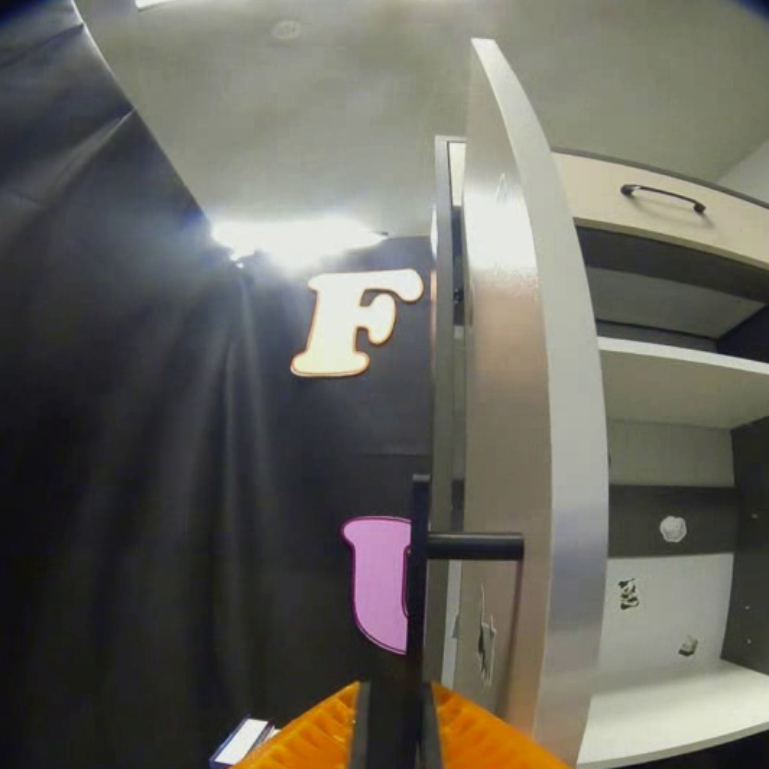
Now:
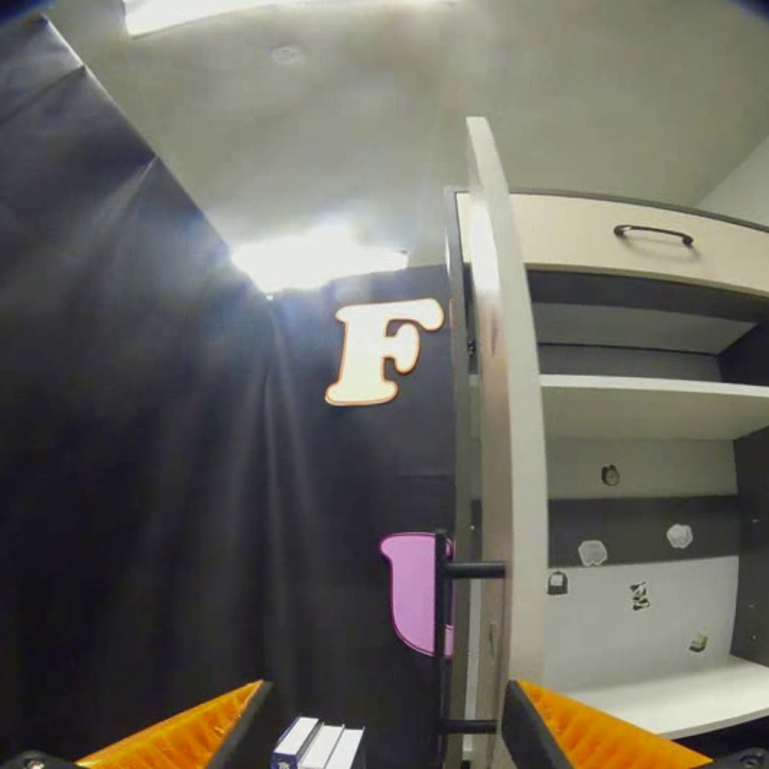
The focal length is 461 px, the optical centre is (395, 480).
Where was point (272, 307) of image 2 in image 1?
[239, 269]
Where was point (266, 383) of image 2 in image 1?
[229, 350]
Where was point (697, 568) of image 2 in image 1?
[689, 565]
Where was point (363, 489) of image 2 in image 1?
[327, 467]
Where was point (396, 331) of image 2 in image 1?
[371, 301]
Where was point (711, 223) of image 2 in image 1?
[723, 196]
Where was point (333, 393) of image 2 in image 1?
[299, 364]
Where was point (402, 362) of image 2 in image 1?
[376, 333]
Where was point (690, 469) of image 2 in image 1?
[685, 457]
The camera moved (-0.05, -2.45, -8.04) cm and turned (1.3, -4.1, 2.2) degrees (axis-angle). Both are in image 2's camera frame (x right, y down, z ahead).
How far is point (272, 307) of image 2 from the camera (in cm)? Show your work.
In image 1: (239, 269)
Lens distortion: too large to triangulate
Estimated depth ≈ 110.6 cm
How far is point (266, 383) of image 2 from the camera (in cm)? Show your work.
In image 1: (229, 350)
Lens distortion: too large to triangulate
Estimated depth ≈ 105.6 cm
